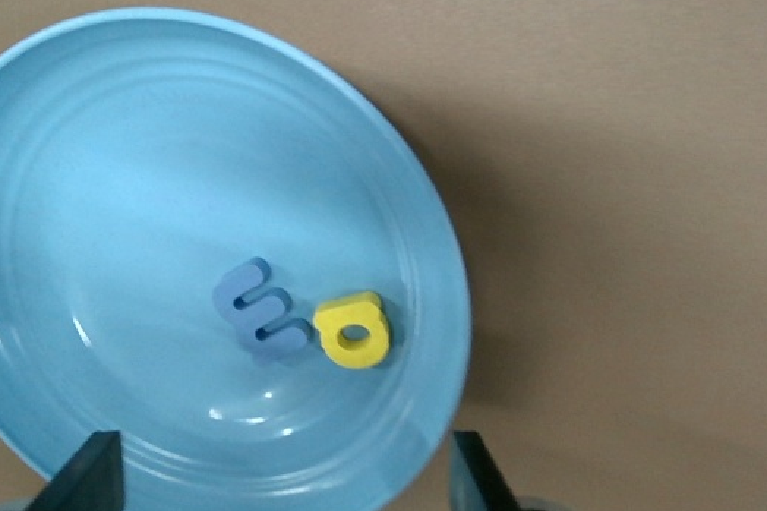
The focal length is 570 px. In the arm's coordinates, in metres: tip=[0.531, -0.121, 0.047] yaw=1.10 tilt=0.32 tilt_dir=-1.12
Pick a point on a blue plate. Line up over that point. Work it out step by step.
Blue plate: at (138, 151)
Spot straight below the gripper: (321, 354)
Offset right in the image ≈ -0.065 m
Offset up in the image ≈ 0.073 m
Image right, in the arm's axes = (cos(yaw), sin(yaw)) = (cos(1.10), sin(1.10)) = (0.454, 0.891)
Image up, in the arm's axes = (-sin(yaw), cos(yaw)) = (-0.891, 0.454)
Move = offset right × image right + offset up × image up = -0.065 × (0.454, 0.891) + 0.073 × (-0.891, 0.454) = (-0.095, -0.025) m
Target = tip + move = (0.531, -0.121) + (-0.095, -0.025) = (0.436, -0.146) m
Length of the move = √((-0.095)² + (-0.025)²) = 0.098 m
Lined up before moving (within 0.02 m)? 0.098 ≥ 0.02, so no
